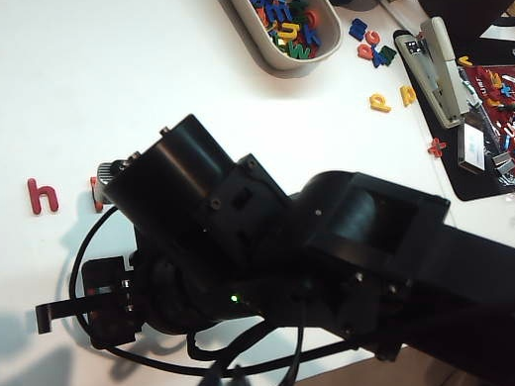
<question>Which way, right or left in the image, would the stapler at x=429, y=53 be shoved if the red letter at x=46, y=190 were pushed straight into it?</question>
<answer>Right.</answer>
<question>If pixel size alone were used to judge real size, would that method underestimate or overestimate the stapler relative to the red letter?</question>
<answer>Underestimate.</answer>
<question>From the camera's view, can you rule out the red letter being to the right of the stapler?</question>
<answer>Yes.</answer>
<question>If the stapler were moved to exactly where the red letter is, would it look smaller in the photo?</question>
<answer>No.</answer>
